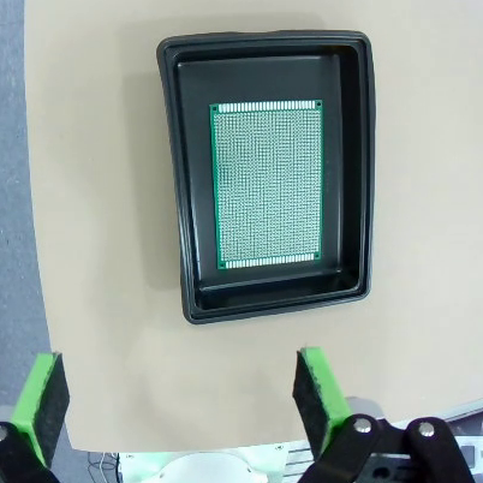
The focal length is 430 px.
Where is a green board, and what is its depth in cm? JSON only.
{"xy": [267, 143], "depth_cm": 29.1}
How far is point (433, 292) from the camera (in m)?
0.34
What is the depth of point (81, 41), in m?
0.27
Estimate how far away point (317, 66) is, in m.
0.28
